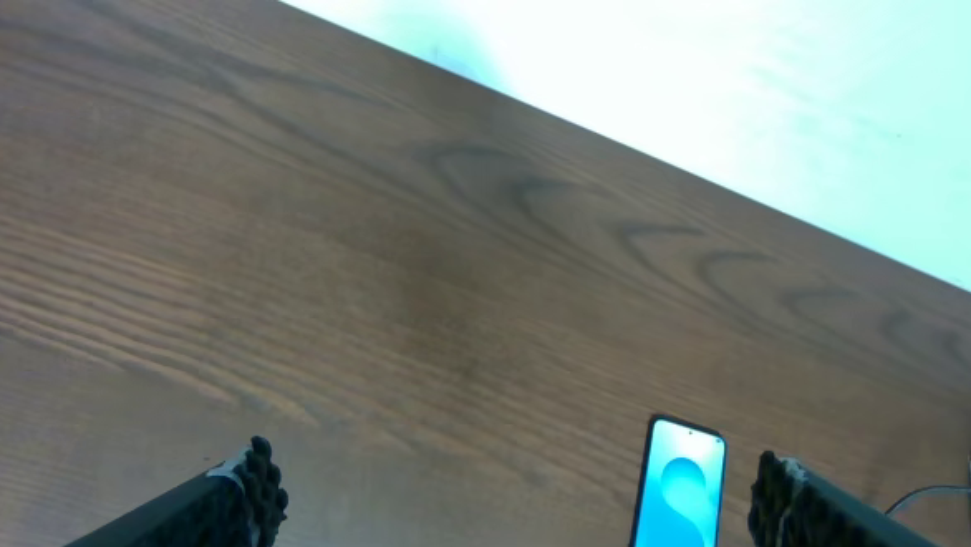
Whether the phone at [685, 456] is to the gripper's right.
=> yep
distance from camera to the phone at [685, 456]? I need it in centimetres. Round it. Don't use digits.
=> forty-seven centimetres
